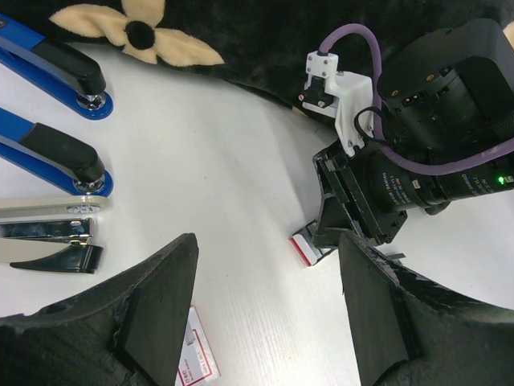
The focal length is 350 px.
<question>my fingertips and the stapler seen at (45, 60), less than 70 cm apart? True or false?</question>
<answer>True.</answer>
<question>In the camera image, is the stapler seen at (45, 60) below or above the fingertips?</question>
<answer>Above.</answer>
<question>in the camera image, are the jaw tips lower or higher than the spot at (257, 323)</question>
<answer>Higher.</answer>
